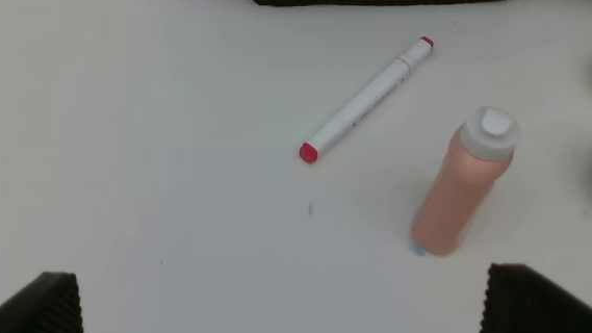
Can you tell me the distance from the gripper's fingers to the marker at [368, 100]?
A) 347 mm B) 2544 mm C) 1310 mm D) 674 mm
A
